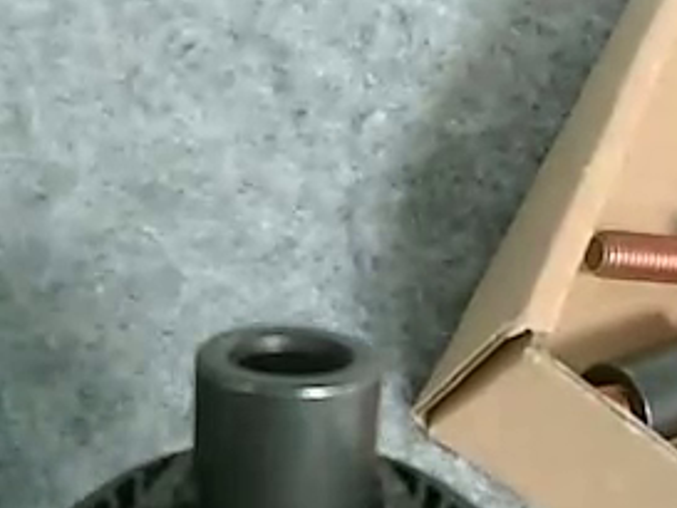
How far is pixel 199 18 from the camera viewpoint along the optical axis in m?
0.22

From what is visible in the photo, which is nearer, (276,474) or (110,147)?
(276,474)

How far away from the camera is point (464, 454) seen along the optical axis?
19.6 cm

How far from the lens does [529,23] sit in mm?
260

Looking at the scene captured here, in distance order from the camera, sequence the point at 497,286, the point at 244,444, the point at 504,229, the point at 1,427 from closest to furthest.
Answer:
the point at 244,444 < the point at 1,427 < the point at 497,286 < the point at 504,229

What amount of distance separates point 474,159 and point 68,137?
0.08 metres

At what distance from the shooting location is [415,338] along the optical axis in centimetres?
20.6

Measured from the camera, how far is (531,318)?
166mm

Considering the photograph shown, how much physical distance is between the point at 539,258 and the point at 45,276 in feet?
0.26

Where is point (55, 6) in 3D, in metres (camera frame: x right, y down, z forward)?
(-0.053, -0.046, 0.210)

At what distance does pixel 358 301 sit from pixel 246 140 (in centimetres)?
3.8

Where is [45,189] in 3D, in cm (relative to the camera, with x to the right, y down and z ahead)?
(-5.0, -1.1, 19.1)

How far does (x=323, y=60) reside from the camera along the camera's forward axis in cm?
23.0

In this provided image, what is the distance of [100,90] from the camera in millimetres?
205

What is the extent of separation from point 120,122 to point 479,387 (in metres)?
0.08

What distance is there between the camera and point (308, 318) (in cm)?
19.8

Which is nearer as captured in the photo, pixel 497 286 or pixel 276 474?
pixel 276 474

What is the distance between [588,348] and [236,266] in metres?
0.07

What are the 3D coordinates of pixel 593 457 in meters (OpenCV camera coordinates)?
(0.041, 0.032, 0.177)

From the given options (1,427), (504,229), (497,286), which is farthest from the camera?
(504,229)

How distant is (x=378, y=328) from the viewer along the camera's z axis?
20.3cm

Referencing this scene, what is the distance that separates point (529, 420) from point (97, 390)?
0.07 m
